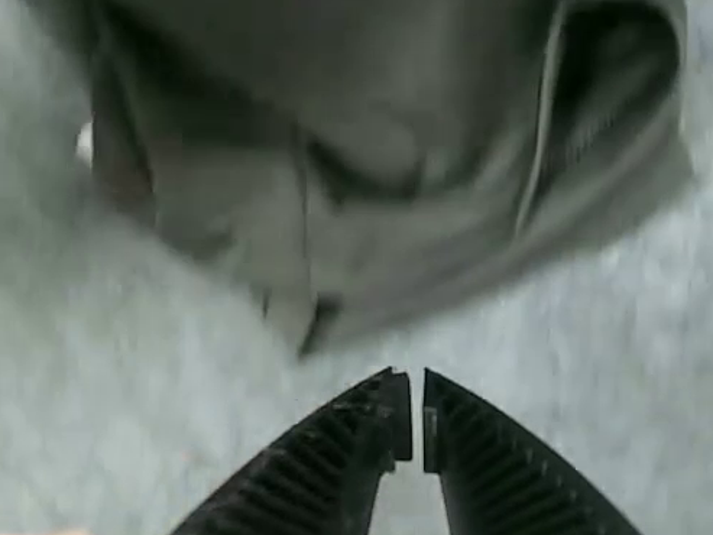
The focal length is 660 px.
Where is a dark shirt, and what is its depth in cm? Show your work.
Location: (388, 135)
Opposite edges: (81, 158), (687, 158)
Size in pixels = 687 - 81 = 606 px
Actual size ~ 18.6 cm
Distance from the camera = focal length * actual size / size in pixels = 660 * 18.6 / 606 = 20.3 cm
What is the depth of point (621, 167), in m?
0.211
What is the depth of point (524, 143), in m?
0.206
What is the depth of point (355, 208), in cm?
20.7
